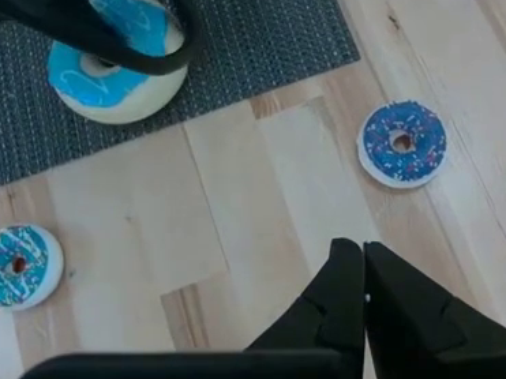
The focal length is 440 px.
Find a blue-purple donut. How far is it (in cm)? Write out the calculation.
Location: (401, 169)
Opposite edges: (359, 144), (445, 144)
Size in pixels = 445 - 359 = 86 px
Real size ~ 4.7 cm
Distance = focal length * real size / size in pixels = 440 * 4.7 / 86 = 24.0 cm
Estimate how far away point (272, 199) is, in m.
0.261
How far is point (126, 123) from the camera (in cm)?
27.9
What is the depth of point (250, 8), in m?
0.288
